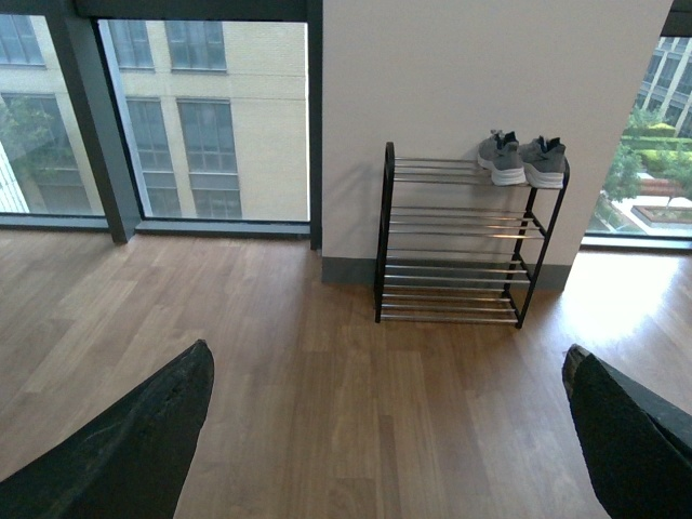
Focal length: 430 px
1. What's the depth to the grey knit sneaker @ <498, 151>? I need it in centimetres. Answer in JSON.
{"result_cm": 109}
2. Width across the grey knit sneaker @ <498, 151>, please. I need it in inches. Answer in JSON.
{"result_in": 4}
